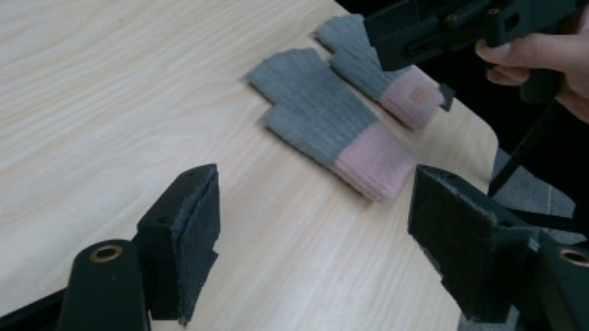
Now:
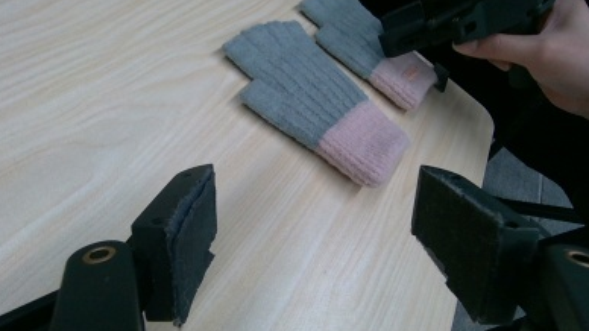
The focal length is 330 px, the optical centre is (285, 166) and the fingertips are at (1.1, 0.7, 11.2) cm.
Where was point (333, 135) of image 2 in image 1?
[347, 155]
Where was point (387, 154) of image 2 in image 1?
[397, 172]
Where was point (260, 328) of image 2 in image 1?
[284, 328]
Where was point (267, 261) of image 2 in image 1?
[290, 270]
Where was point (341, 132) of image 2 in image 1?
[355, 152]
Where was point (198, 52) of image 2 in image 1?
[225, 79]
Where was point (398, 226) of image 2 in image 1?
[407, 238]
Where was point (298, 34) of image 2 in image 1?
[314, 60]
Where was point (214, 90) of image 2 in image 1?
[240, 114]
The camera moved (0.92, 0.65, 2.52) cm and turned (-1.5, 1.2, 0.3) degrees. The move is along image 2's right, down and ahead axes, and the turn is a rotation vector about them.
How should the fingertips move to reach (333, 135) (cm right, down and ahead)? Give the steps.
In image 1: (347, 155)
Lens distortion: small
Corrected for the turn = (347, 155) rotated by (1.5, -1.2, -0.3) degrees = (340, 146)
Disparity in y = 146 − 135 = 11 px
Pixels from centre = 146 − 166 = -20 px
Depth = (focal length × move down − pixels from centre × move ahead) / disparity = (330 × 0.65 − (-20) × 2.52) / 11 = (214.5 − (-50.4)) / 11 = 264.9 / 11 = 24.1 cm
Right of the camera = (x − centre x) × depth / focal length = (333 − 285) × 24.1 / 330 = 3.5 cm
Down from the camera = (y − centre y) × depth / focal length = (135 − 166) × 24.1 / 330 = -2.3 cm
From the fingertips = (right, down, depth) − fingertips = (3.5, -2.3, 24.1) − (1.1, 0.7, 11.2) = (2.4, -3.0, 12.9) cm
Would closing now pinch that exact spot? no
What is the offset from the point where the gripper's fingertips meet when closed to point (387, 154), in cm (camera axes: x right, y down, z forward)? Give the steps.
In image 1: (397, 172)
Lens distortion: small
Corrected for the turn = (397, 172) rotated by (1.5, -1.2, -0.3) degrees = (389, 163)
Disparity in y = 163 − 154 = 9 px, too small to triangulate
Depth ≈ 23.5 cm
Right of the camera = (x − centre x) × depth / focal length = (387 − 285) × 23.5 / 330 = 7.3 cm
Down from the camera = (y − centre y) × depth / focal length = (154 − 166) × 23.5 / 330 = -0.9 cm
From the fingertips = (right, down, depth) − fingertips = (7.3, -0.9, 23.5) − (1.1, 0.7, 11.2) = (6.2, -1.6, 12.3) cm
Would closing now pinch that exact spot? no
